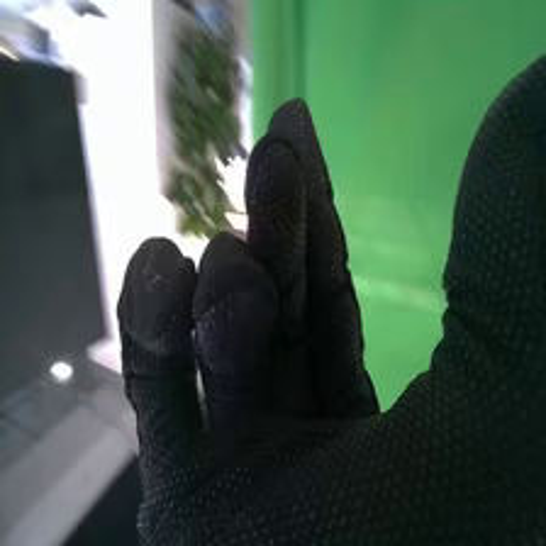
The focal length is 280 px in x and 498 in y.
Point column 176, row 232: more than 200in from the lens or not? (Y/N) N
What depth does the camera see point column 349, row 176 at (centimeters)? 123.3cm
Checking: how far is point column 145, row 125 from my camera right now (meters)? 2.693m
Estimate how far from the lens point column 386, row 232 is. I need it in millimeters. 1216mm
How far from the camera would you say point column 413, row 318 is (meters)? 1.234m
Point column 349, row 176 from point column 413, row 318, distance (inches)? 18.0in
